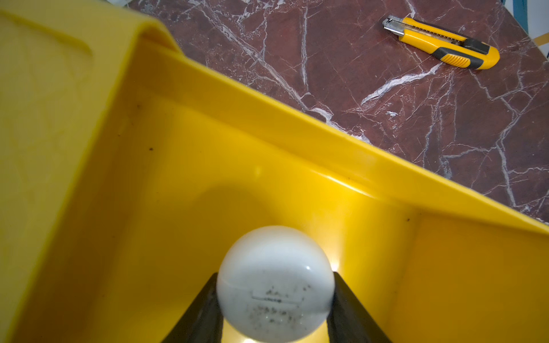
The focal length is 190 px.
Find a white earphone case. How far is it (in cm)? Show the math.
Pixel: (275, 285)
Endpoints: (216, 284), (335, 284)
Size in pixels = 335 − 216 = 119 px
Actual size ≈ 4.7 cm
Depth = focal length × actual size / size in pixels = 190 × 4.7 / 119 = 7.5 cm
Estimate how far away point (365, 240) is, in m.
0.121
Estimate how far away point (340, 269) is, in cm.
12.0
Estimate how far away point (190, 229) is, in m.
0.115
